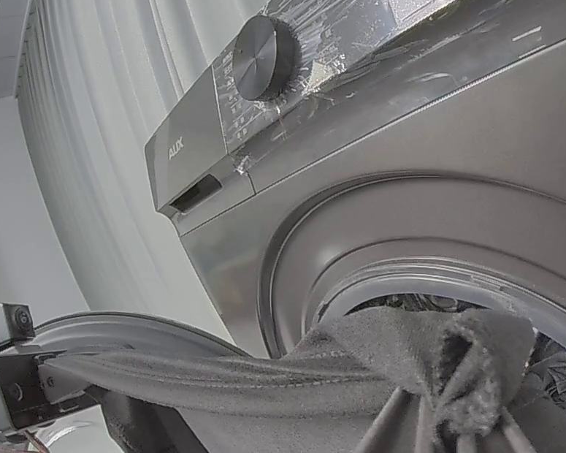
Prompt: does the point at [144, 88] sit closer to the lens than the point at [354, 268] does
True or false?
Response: False.

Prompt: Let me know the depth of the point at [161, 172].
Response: The point at [161, 172] sits about 476 millimeters away.

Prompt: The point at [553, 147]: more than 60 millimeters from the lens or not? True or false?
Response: True.

